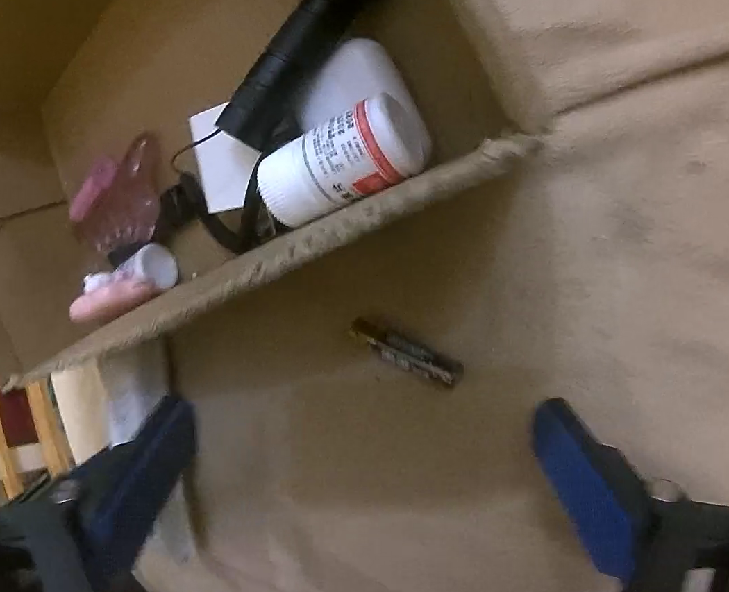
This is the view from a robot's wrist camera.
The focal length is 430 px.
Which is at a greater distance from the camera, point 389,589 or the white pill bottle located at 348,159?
That would be point 389,589.

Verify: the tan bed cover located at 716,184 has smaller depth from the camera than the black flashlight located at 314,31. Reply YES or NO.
YES

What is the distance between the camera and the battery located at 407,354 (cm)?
Approximately 14.5 centimeters.

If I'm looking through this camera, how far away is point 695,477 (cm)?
Estimated at 9.8 centimeters.

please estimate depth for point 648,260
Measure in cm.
Somewhere near 10.8 centimeters.

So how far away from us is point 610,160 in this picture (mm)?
Maybe 111 millimeters.

